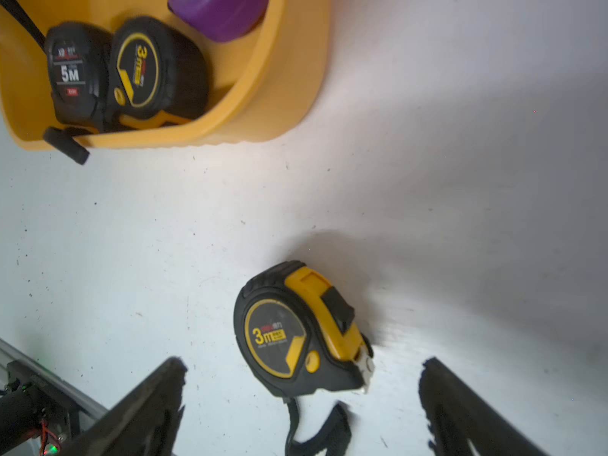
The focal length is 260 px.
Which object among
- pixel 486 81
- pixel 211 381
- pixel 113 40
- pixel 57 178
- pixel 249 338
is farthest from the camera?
pixel 57 178

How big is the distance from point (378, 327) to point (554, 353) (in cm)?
7.1

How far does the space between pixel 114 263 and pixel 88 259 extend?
4.8cm

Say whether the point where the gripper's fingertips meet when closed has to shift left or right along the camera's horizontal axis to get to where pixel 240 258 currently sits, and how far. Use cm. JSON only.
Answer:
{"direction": "left", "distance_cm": 4.2}

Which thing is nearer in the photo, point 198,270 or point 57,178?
point 198,270

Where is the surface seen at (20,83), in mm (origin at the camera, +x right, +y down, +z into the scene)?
(-213, -101, 184)

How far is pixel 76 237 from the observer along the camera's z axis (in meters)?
0.274

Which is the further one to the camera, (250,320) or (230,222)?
(230,222)

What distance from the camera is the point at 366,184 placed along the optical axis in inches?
5.34

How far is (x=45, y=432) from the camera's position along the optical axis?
1.037 feet

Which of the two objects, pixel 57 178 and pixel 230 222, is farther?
pixel 57 178

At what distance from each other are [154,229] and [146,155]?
58 mm

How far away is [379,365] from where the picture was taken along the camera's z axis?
0.467 ft

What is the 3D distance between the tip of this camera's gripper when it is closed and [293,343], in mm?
28

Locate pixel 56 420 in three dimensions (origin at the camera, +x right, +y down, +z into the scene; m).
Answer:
(-0.311, 0.225, 0.311)

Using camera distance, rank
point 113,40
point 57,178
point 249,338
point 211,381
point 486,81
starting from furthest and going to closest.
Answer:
point 57,178
point 211,381
point 113,40
point 249,338
point 486,81

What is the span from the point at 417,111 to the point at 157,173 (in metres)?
0.192

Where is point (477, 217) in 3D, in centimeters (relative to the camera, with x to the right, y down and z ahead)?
(7.7, -0.4, 11.7)

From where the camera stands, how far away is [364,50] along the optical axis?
12.9 cm

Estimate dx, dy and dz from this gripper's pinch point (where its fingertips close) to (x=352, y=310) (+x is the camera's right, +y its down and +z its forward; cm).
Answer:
(2.6, -1.2, 3.3)

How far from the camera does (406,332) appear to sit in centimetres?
13.5

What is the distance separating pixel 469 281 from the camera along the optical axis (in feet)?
0.395

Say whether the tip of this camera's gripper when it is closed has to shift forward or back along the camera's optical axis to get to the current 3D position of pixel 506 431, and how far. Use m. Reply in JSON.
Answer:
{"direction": "back", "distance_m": 0.033}

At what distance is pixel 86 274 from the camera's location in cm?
27.1

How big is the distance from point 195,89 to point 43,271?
1.119ft

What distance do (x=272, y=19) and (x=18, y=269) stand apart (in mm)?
501

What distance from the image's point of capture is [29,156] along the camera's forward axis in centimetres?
31.0
